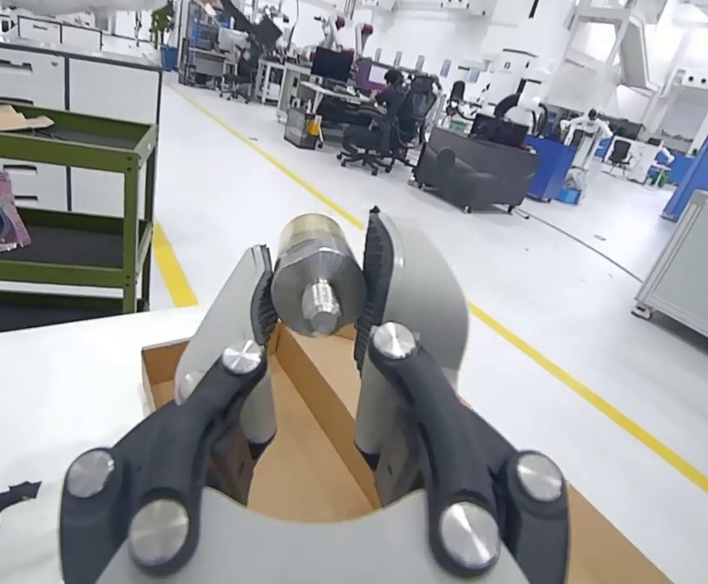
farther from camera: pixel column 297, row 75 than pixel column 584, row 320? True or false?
true
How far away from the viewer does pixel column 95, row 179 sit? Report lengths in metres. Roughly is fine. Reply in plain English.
From the lens, pixel column 95, row 179 is about 1.8 m away.
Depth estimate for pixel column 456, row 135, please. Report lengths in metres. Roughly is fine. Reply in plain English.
Along the camera's viewing axis, pixel column 456, row 135 is 3.5 m out.
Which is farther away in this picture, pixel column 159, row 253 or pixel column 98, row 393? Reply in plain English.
Of pixel column 159, row 253 and pixel column 98, row 393, the more remote from the camera is pixel column 159, row 253.
